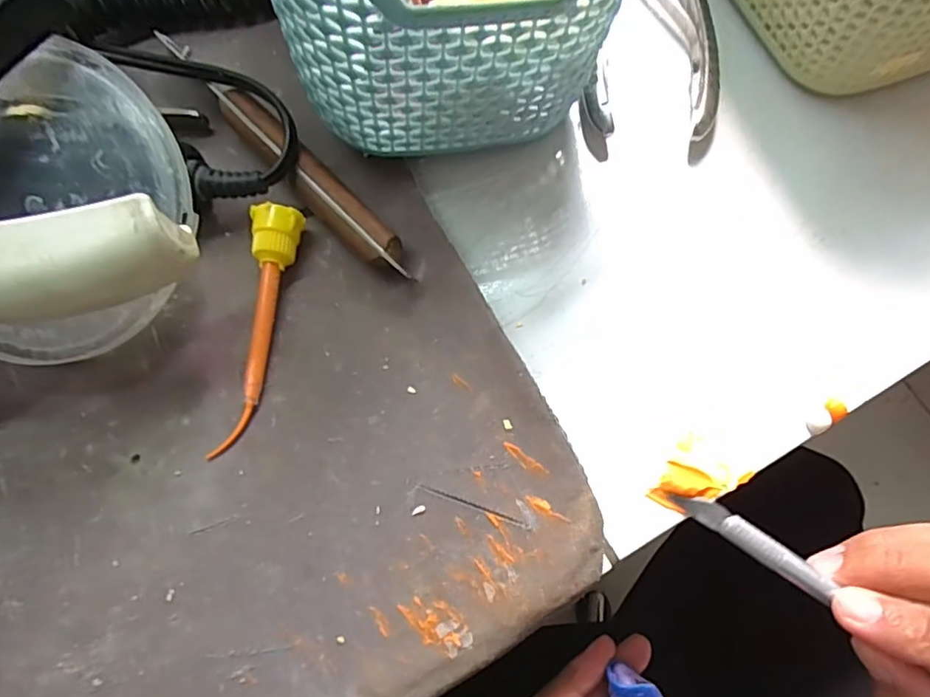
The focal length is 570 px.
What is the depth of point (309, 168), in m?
0.208
